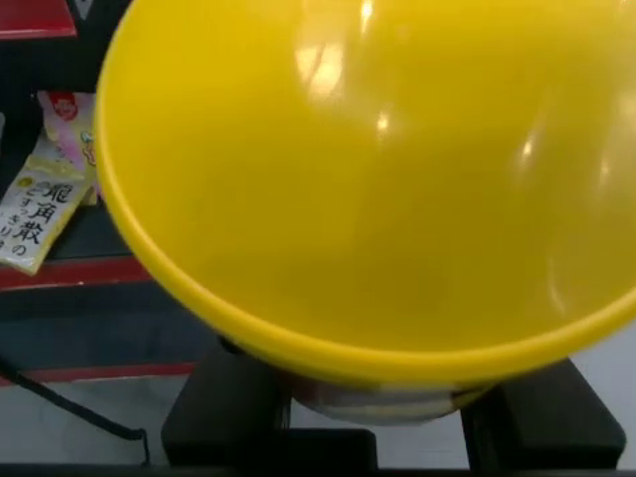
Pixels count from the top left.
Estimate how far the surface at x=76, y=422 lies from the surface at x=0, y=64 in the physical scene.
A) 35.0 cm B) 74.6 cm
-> B)
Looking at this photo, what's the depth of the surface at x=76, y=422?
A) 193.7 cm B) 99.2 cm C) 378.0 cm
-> B)
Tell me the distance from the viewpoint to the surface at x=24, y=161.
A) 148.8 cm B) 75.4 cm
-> B)
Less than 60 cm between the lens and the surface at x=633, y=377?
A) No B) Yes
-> A)
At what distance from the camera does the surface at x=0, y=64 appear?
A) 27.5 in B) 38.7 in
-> A)
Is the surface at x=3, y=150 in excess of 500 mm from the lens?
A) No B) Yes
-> B)
